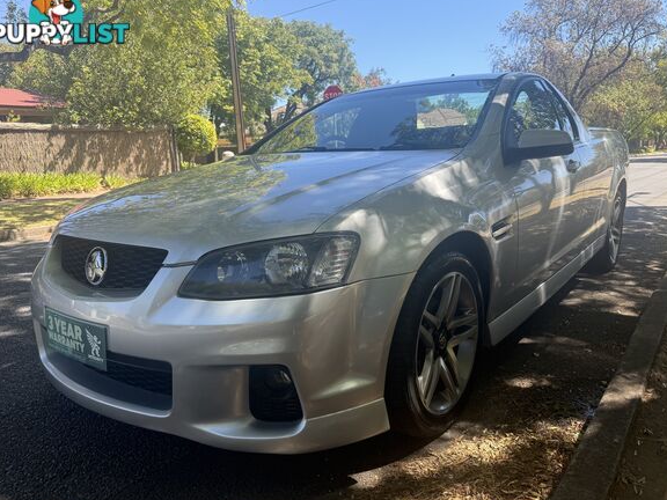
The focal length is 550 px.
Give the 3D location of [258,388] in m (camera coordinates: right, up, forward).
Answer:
(-0.25, -0.46, 1.84)

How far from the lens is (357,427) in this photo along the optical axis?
1921 millimetres

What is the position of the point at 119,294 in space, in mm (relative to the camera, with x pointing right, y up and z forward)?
(-758, -158, 1960)

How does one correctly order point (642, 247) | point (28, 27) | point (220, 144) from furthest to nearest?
point (220, 144), point (28, 27), point (642, 247)

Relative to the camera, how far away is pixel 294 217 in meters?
1.94

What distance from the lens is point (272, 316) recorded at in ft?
5.71

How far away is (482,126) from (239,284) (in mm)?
1661

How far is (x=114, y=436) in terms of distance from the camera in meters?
2.38

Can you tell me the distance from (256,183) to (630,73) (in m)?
31.5

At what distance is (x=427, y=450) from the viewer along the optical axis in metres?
2.25

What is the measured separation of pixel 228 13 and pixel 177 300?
1492 cm

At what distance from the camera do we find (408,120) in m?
3.21

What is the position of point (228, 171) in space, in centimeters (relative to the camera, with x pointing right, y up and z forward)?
(-55, 41, 290)

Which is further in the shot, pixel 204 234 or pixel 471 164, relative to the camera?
pixel 471 164

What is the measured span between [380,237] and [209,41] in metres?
14.5

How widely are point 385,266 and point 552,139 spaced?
1452 mm

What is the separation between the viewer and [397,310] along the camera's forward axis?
1.96 metres

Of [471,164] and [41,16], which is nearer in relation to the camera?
[471,164]

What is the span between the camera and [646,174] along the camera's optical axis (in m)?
19.6

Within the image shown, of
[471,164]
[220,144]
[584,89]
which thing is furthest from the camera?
[220,144]

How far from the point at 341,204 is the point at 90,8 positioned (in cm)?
1396

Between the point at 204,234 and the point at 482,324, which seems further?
the point at 482,324

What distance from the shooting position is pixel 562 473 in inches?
79.6
